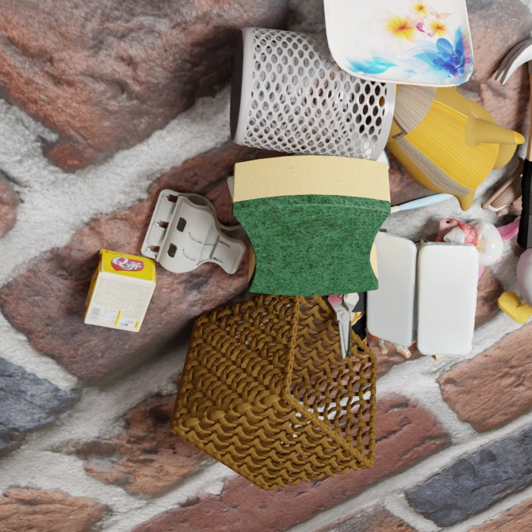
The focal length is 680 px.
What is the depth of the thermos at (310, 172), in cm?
98.4
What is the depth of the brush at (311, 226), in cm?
94.1
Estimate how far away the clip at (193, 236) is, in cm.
101.5
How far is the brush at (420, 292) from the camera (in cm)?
119.9
